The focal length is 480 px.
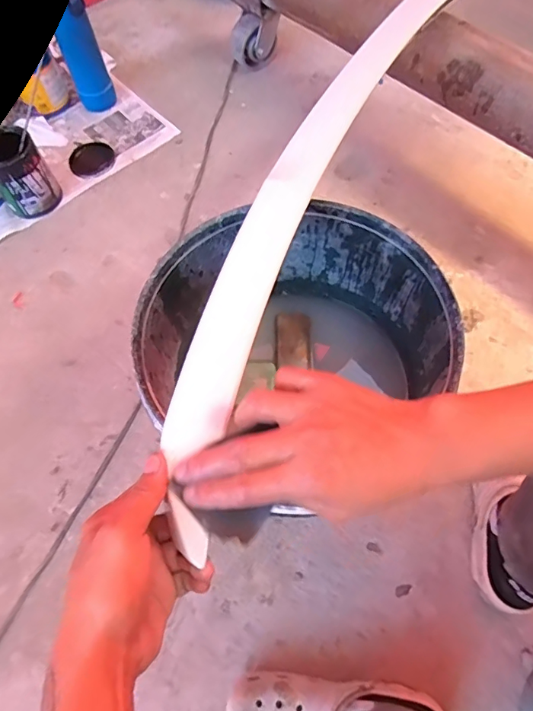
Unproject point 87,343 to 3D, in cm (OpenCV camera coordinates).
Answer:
(-30.5, -2.0, 81.8)

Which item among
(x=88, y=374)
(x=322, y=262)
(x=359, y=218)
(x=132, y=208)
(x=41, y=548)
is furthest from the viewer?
(x=132, y=208)

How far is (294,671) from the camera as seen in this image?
1.946ft

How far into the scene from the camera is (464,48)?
2.369ft

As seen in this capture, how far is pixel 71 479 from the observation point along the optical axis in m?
0.72

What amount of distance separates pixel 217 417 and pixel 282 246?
6.71 inches

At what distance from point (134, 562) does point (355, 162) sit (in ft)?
2.82

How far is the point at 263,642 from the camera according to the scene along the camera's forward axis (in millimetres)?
608

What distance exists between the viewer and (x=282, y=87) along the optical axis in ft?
3.49

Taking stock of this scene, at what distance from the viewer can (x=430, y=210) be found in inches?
35.62

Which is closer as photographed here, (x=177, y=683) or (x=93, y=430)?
(x=177, y=683)

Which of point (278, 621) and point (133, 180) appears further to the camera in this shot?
point (133, 180)

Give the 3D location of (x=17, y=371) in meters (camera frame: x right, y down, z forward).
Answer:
(-0.412, 0.026, 0.798)

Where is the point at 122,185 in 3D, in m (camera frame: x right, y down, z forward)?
(-0.290, -0.343, 0.971)

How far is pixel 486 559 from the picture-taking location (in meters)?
0.61

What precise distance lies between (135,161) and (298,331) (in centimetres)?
61.1

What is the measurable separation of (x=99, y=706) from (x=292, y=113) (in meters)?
1.06

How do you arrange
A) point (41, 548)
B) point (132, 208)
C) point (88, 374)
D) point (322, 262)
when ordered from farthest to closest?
1. point (132, 208)
2. point (88, 374)
3. point (41, 548)
4. point (322, 262)

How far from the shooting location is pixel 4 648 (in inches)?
24.62

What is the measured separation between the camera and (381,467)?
289mm

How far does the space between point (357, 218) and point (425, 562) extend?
0.46m

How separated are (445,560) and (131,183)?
87.2 cm

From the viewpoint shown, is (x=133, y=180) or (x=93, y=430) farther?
(x=133, y=180)
